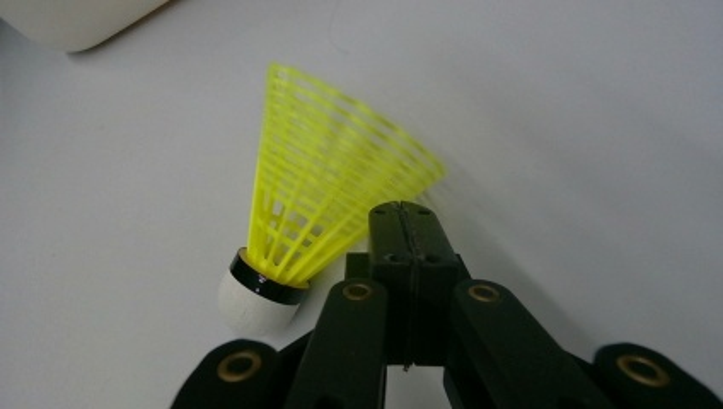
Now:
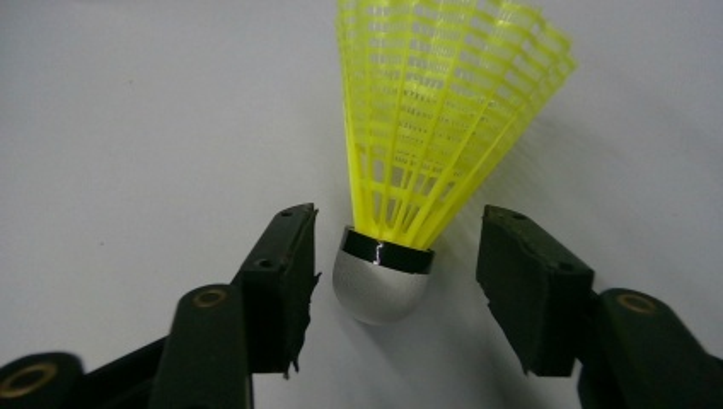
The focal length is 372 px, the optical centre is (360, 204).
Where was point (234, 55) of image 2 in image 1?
[179, 106]
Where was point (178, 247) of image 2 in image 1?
[107, 258]
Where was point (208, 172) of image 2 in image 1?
[142, 199]
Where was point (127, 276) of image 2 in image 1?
[66, 281]
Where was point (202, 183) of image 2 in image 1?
[135, 207]
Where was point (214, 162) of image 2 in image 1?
[147, 191]
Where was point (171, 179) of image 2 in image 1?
[114, 204]
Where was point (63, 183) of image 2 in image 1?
[37, 206]
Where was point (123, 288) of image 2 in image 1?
[61, 290]
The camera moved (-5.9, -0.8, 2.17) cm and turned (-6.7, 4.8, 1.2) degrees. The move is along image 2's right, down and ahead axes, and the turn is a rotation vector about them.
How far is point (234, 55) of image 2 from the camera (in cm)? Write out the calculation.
Match in image 1: (179, 106)
Lens distortion: small
Without the rotation = (179, 106) rotated by (6.7, -4.8, -1.2) degrees = (128, 56)
Disparity in x = 128 - 234 = -106 px
Pixels from centre = 128 - 360 = -232 px
Depth = (focal length * move right - pixels from centre * move ahead) / disparity = (372 * (-5.9) - (-232) * 2.17) / (-106) = (-2194.8 - (-503.44)) / (-106) = -1691.36 / (-106) = 16.0 cm
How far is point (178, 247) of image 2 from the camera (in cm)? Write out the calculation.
Match in image 1: (107, 258)
Lens distortion: small
Without the rotation = (107, 258) rotated by (6.7, -4.8, -1.2) degrees = (63, 222)
Disparity in x = 63 - 178 = -115 px
Pixels from centre = 63 - 360 = -297 px
Depth = (focal length * move right - pixels from centre * move ahead) / disparity = (372 * (-5.9) - (-297) * 2.17) / (-115) = (-2194.8 - (-644.49)) / (-115) = -1550.31 / (-115) = 13.5 cm
